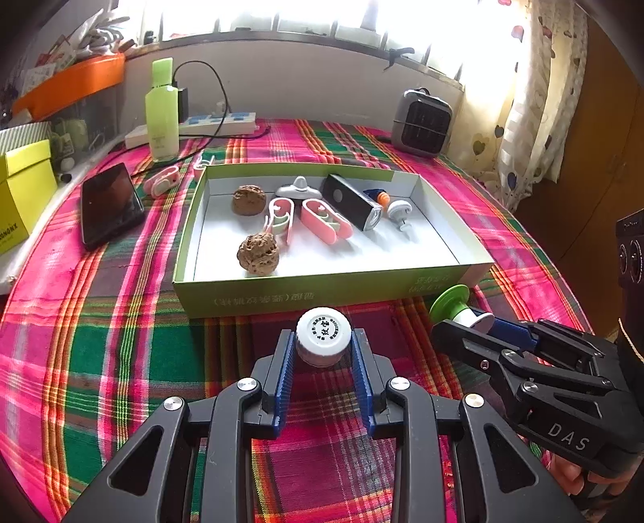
Prompt: Does the green bottle appear to the left or to the right of the pink clip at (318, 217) in the frame?
Response: Left.

Prompt: Does the pink clip measure more than 6.4 centimeters in width? Yes or no?
Response: No.

Prompt: right or left: where does the black phone have to go to get to the pink clip?
Response: Right.

Prompt: Answer up or down. In the frame, which way is the green bottle from the black phone?
Response: Up.

Prompt: To put the pink clip at the green bottle, which way in the frame must it move? Answer with up or down.
Response: Up.

